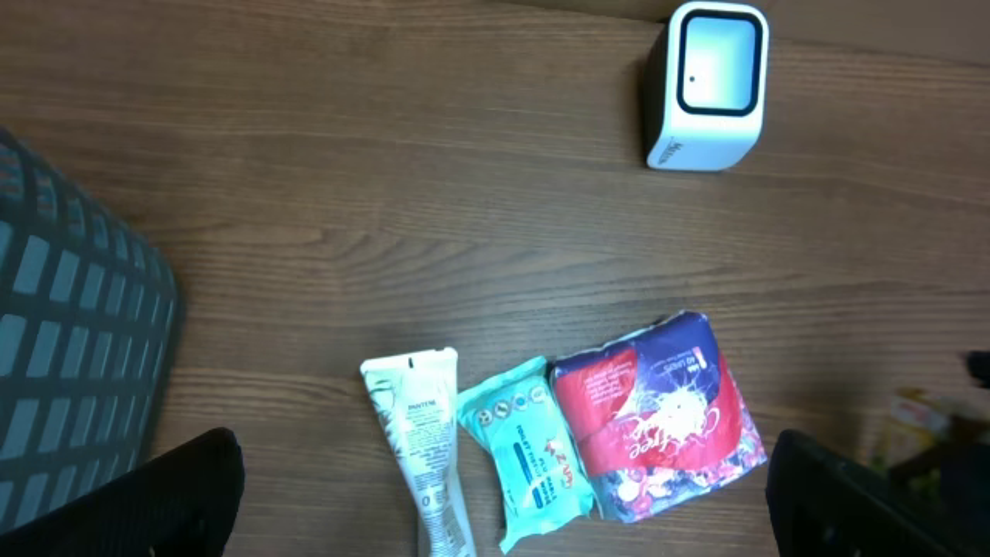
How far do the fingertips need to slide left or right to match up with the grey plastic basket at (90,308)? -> 9.0 inches left.
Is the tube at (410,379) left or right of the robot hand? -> Left.
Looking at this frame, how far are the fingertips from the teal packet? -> 11.7 inches.
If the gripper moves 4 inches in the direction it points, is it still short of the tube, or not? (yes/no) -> Yes.
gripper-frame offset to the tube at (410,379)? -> 2.5 inches left, then 6.2 inches down, then 9.1 inches forward.
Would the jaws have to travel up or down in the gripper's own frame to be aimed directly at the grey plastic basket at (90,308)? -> Down.
